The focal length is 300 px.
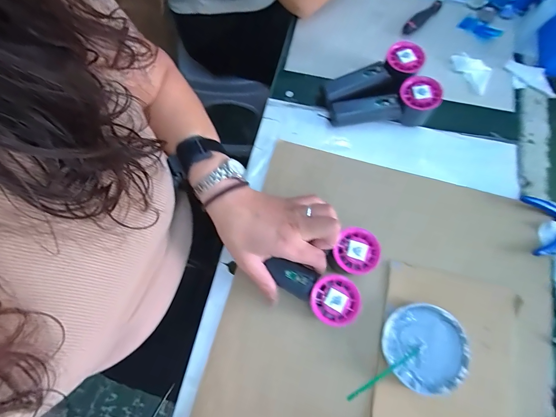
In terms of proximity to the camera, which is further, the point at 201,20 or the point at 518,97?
the point at 201,20

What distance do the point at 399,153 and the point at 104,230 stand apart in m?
0.404

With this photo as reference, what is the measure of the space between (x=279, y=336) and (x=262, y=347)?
0.090 feet

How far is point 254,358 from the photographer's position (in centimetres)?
38.9

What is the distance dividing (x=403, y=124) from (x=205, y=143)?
31.6 cm

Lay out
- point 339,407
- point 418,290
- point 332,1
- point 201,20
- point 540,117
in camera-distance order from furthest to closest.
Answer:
point 201,20 → point 332,1 → point 540,117 → point 418,290 → point 339,407

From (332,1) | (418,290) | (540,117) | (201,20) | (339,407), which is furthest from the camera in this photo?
(201,20)

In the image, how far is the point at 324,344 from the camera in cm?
37.4

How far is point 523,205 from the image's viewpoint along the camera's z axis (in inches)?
16.89

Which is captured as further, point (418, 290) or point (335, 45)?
point (335, 45)

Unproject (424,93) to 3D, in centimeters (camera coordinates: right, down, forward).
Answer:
(21.1, -16.6, 42.6)

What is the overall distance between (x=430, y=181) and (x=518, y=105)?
21.9 cm

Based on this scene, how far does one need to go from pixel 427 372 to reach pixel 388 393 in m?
0.053

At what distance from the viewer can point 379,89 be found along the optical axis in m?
0.451

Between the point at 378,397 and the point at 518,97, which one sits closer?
the point at 378,397

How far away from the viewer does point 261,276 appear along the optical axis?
1.138 feet

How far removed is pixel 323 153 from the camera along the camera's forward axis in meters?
0.456

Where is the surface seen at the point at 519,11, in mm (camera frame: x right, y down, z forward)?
(439, -360, 539)

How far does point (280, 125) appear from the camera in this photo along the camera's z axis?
18.58 inches

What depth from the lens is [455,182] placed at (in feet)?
1.456

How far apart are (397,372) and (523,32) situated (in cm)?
58.7

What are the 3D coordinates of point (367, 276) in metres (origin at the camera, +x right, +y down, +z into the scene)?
(0.119, 0.090, 0.394)

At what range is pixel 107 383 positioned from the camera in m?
1.003
